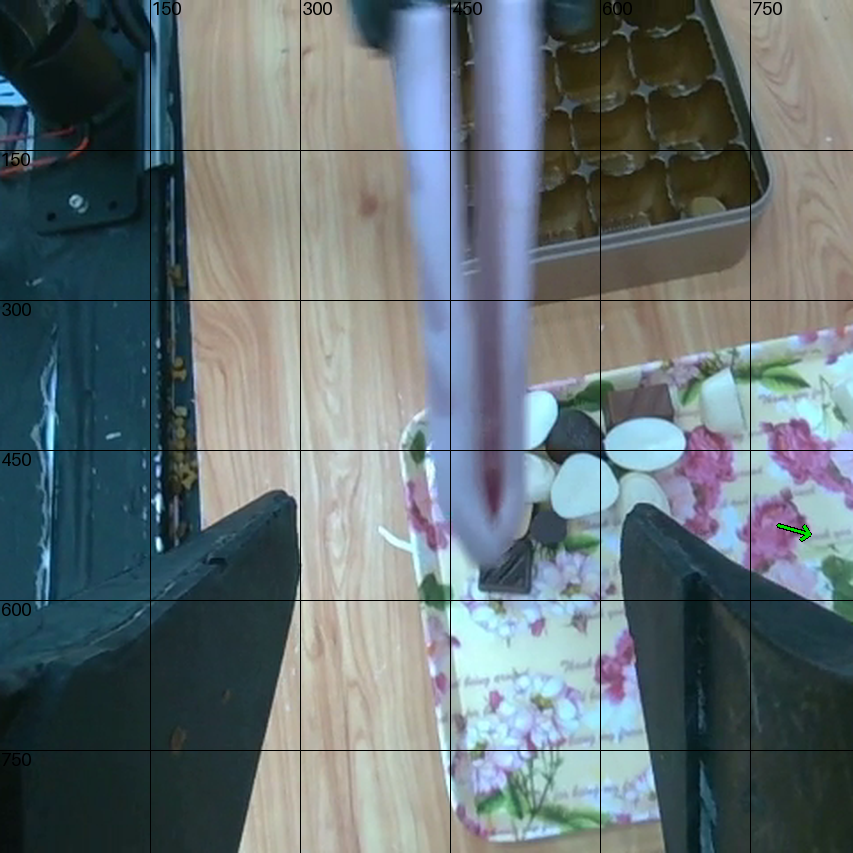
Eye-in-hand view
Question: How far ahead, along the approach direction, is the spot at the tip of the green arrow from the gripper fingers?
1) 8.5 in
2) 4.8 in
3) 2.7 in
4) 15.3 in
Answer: 2

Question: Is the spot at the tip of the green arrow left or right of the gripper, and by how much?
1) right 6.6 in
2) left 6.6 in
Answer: 1

